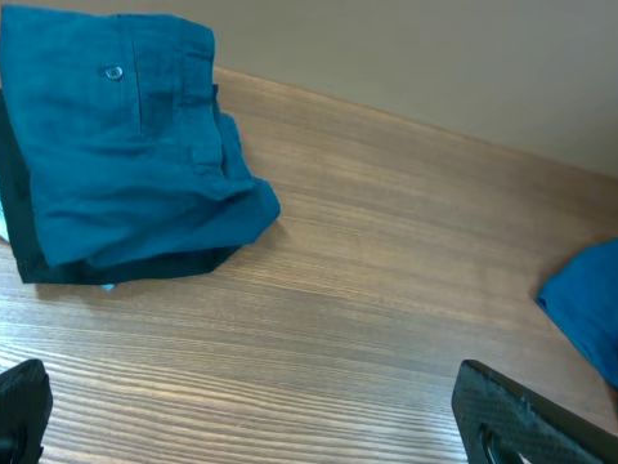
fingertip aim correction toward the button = Left: 14.1 cm, then up: 3.4 cm.
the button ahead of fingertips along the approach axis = 37.1 cm.
